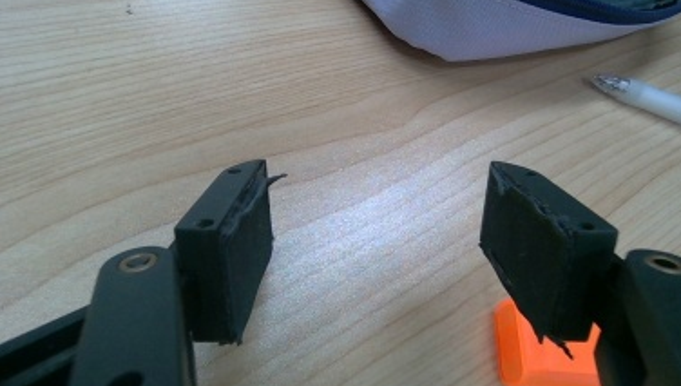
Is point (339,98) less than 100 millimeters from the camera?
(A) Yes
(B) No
B
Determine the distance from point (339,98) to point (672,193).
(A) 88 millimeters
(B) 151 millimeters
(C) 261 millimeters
B
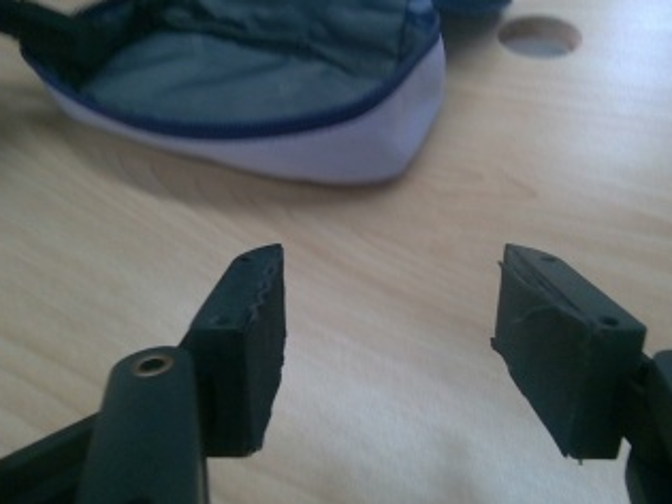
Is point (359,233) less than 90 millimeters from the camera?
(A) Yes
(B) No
B
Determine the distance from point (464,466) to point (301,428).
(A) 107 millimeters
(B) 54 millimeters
B
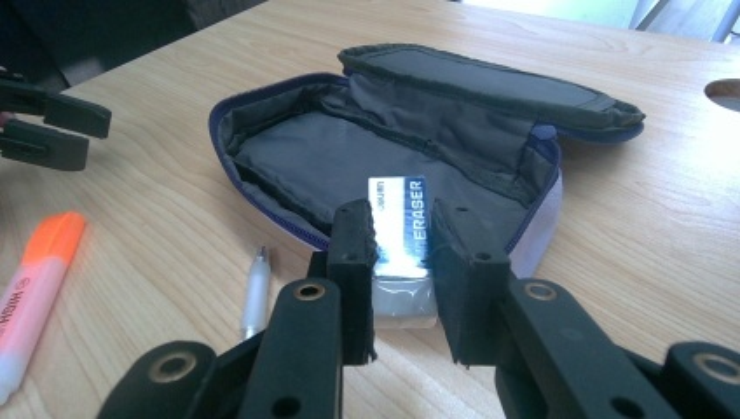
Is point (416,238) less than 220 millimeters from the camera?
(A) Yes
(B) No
A
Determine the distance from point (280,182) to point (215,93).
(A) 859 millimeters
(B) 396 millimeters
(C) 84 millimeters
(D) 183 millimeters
D
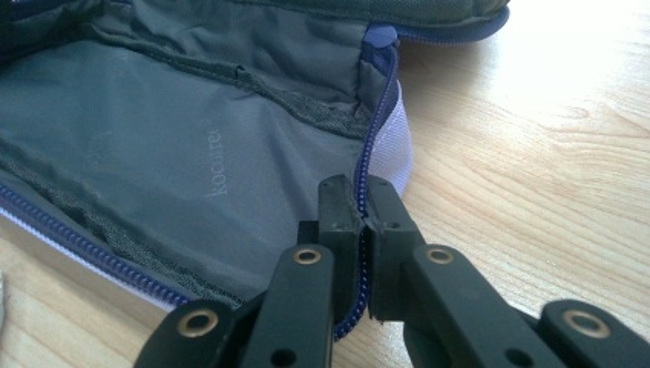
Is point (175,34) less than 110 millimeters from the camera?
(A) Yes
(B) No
B
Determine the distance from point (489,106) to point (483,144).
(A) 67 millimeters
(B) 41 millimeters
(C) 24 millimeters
C
